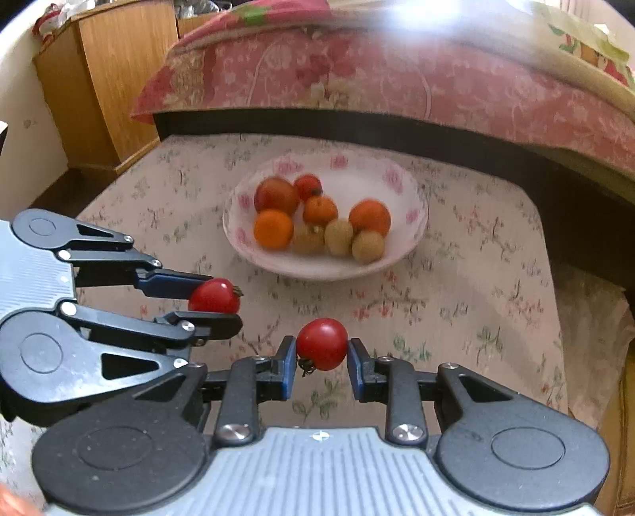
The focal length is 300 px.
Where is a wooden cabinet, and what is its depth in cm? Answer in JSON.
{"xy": [111, 79], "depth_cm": 52.8}
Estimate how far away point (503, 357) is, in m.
0.181
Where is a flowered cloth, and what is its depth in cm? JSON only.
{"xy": [456, 302], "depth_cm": 21.6}
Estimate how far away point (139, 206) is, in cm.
32.2
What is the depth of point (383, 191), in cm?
28.7
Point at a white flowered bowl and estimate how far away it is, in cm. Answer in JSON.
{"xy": [408, 222], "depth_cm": 24.5}
